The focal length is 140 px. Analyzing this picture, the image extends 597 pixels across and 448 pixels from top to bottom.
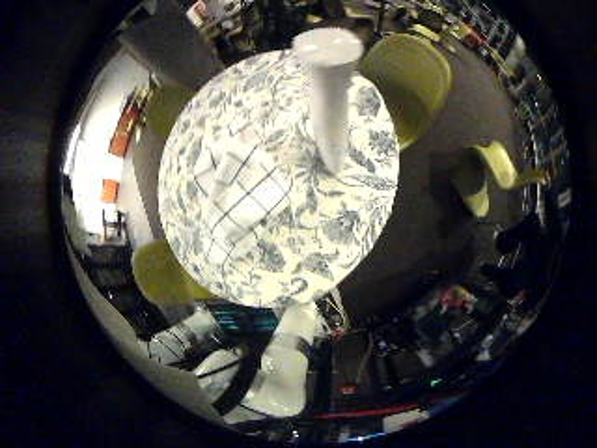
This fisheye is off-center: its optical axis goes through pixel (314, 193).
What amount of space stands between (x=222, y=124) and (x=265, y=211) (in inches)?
14.55

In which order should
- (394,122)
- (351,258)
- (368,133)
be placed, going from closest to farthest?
1. (351,258)
2. (368,133)
3. (394,122)

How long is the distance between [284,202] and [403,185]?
4.056 feet

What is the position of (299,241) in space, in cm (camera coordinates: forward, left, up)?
(31.5, 4.1, -12.5)

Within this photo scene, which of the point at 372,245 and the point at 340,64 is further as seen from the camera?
the point at 372,245

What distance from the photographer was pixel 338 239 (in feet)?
1.007

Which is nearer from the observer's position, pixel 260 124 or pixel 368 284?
pixel 260 124

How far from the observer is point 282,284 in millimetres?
302

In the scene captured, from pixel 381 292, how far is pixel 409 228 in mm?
649

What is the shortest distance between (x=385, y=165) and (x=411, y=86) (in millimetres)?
515

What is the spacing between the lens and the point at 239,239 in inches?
10.29

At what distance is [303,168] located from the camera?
340 millimetres

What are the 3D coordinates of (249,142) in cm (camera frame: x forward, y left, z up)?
(27.9, 14.8, 10.0)

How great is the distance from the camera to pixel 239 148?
0.843 feet

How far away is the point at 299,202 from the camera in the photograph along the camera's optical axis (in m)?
0.329

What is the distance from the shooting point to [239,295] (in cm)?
30.2

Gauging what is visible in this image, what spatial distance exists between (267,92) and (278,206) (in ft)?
1.245

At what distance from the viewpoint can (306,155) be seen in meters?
0.343

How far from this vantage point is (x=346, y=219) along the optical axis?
1.023 feet

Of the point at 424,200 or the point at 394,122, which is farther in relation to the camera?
the point at 424,200

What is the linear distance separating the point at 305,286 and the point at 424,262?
4.504ft

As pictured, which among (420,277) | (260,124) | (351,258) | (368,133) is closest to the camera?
(351,258)

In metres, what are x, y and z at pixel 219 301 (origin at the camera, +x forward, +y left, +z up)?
(0.370, 0.378, -0.437)
